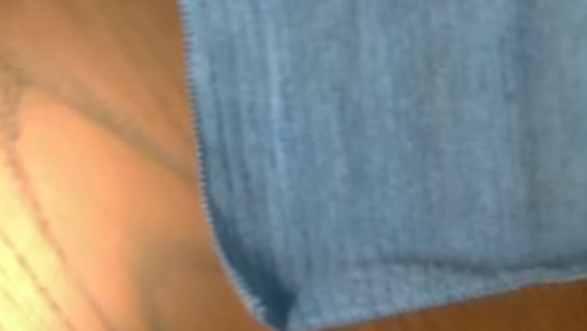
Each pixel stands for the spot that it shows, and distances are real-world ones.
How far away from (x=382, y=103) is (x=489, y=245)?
7.4 cm

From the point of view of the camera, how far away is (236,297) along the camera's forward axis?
0.317 m

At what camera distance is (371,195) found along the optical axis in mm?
310

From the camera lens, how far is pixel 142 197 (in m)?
0.322

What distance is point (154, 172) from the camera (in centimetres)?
32.1

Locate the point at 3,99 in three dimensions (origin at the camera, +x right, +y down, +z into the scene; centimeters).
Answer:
(-12.1, -2.7, 32.8)

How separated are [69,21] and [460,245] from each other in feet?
0.614

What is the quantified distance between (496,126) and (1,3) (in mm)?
211

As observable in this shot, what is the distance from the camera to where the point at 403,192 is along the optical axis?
0.308 m

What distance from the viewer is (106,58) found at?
323 millimetres

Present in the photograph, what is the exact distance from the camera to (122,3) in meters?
0.322

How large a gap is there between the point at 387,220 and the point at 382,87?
0.055 meters

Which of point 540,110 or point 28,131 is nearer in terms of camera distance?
point 540,110

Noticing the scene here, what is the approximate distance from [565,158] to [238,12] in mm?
146

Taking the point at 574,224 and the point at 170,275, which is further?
the point at 170,275

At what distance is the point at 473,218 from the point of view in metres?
0.304

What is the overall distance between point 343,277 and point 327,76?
0.083 meters

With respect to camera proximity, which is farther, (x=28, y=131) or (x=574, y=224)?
(x=28, y=131)

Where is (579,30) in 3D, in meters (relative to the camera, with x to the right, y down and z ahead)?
(0.115, -0.054, 0.298)

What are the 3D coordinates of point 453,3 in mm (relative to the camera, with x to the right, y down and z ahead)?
(65, -65, 305)

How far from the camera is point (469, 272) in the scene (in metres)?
0.304
